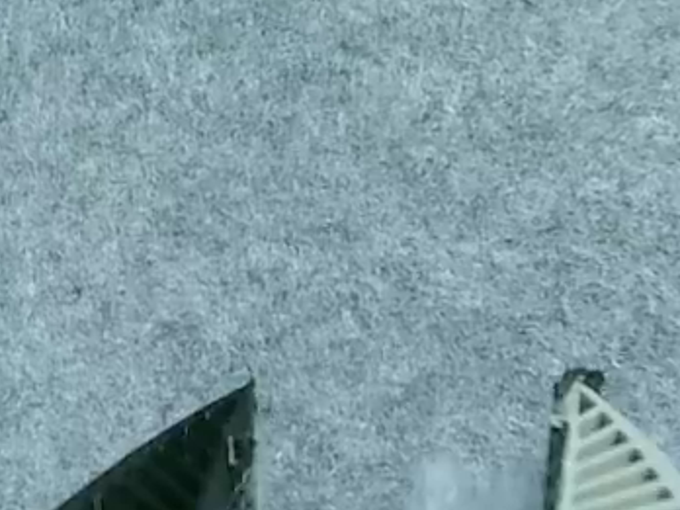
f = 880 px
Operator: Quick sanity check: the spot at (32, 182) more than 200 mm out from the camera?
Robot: yes
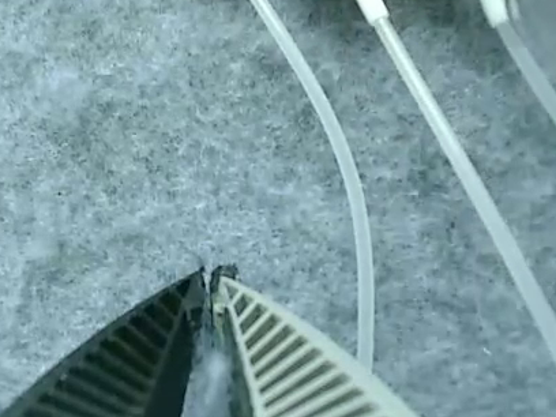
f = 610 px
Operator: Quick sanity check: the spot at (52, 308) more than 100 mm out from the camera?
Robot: yes
